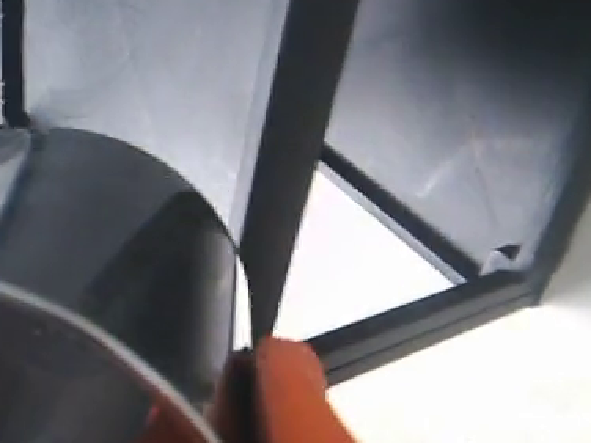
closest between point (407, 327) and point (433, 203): point (407, 327)
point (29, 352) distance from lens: 154 mm
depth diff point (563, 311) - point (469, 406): -63 mm
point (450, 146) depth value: 376 mm
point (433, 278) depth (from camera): 423 mm
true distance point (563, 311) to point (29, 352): 269 mm
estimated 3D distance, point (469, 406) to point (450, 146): 142 mm
